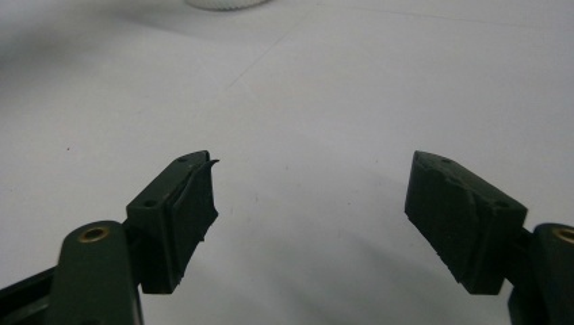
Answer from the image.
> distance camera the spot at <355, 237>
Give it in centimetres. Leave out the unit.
12.4
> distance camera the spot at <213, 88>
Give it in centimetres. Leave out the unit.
20.7
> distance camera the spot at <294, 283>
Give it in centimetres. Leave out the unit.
11.6
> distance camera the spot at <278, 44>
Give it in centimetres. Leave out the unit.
23.2
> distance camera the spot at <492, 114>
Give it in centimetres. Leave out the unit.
15.4
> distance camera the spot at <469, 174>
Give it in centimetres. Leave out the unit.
8.0
